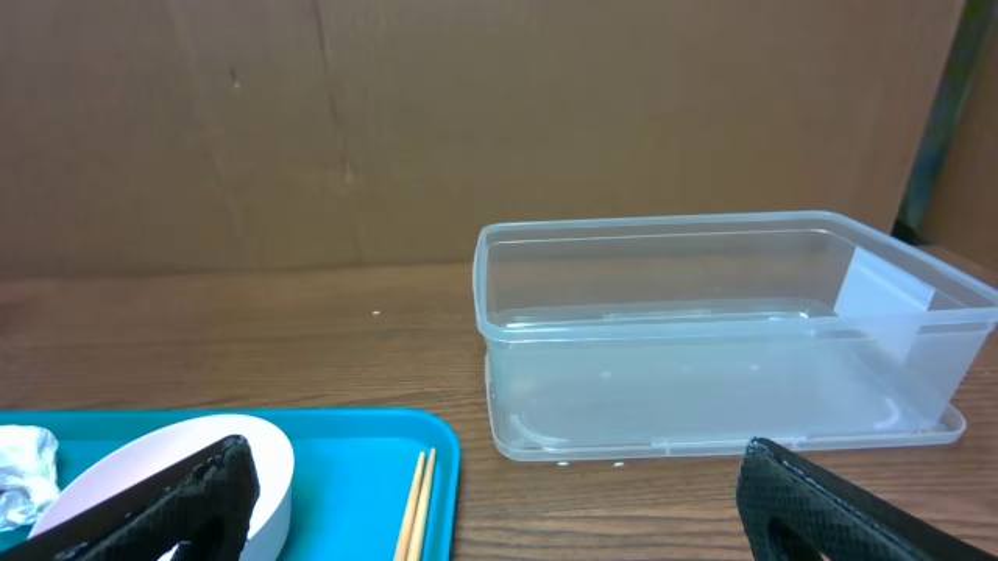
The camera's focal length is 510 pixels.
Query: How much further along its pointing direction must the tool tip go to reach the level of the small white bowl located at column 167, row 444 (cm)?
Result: 15.5
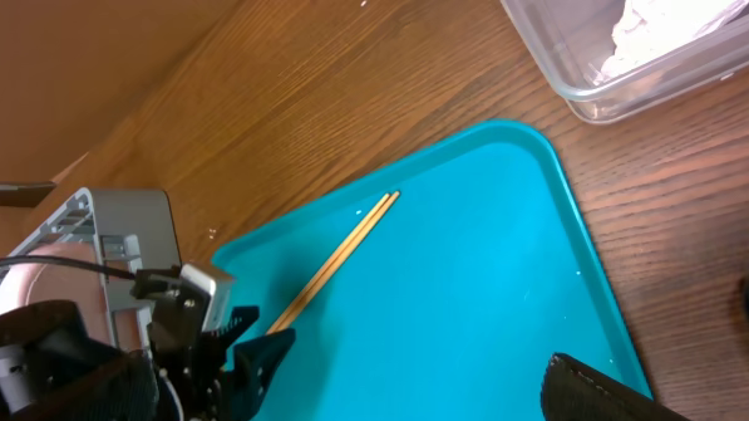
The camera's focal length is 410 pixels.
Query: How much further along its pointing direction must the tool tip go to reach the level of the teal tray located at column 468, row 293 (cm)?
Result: 21.3
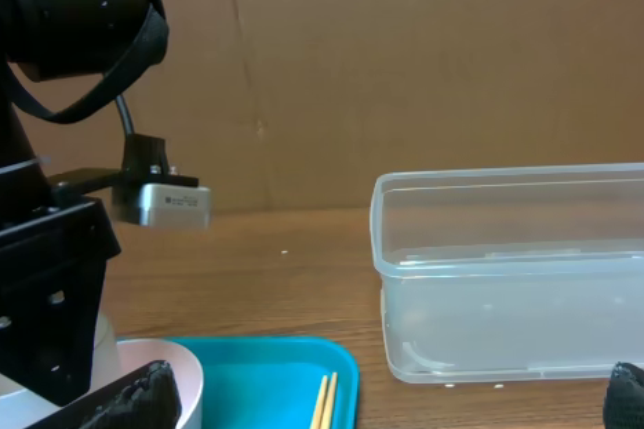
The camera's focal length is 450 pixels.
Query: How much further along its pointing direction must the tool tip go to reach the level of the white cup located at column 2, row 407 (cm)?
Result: 8.3
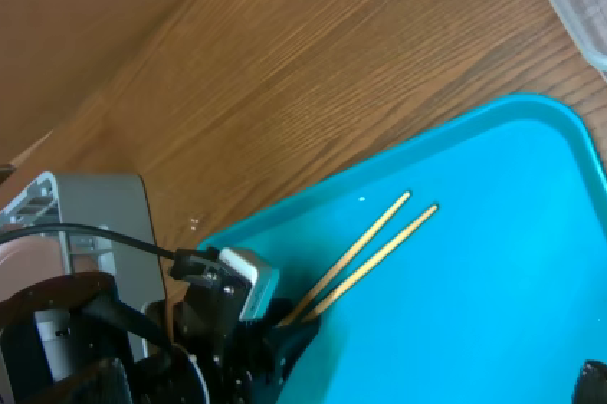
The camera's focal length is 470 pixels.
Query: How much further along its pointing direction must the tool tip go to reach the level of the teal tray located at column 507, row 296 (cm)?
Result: 20.6
